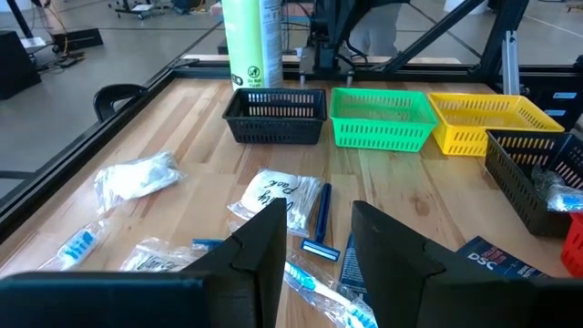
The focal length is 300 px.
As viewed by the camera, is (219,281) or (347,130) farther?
(347,130)

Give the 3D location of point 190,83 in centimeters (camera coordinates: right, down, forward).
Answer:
(-24.3, -19.8, 70.1)

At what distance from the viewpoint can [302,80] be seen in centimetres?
68.2

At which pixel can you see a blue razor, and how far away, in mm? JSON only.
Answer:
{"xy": [321, 223], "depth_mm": 335}

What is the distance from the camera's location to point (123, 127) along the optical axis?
53.7 centimetres

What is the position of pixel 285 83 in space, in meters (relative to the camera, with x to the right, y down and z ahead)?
(-0.018, -0.197, 0.701)

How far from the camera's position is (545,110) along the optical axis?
2.294ft

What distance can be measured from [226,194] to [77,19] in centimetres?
585.4

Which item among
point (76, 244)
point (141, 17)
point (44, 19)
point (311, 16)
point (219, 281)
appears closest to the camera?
point (219, 281)

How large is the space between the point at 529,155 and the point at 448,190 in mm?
142

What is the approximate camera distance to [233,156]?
45.8 cm

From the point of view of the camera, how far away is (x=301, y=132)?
0.460 meters

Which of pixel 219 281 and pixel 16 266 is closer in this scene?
pixel 219 281

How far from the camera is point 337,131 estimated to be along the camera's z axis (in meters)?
0.442

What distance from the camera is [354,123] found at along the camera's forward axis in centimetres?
42.7

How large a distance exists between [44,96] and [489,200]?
3788 mm

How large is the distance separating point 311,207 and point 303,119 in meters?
0.147

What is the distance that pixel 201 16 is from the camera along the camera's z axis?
5.349m
